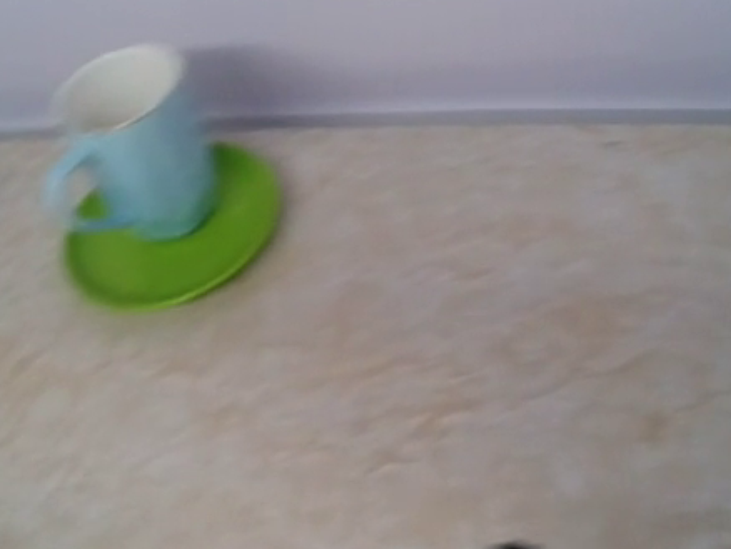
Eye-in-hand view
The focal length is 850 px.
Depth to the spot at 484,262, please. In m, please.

approx. 0.513 m

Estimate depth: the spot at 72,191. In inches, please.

approx. 24.7 in

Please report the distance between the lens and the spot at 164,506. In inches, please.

approx. 17.4 in

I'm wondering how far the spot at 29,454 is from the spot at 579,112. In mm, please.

approx. 433 mm

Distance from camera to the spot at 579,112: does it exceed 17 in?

yes

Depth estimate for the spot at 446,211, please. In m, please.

approx. 0.546 m

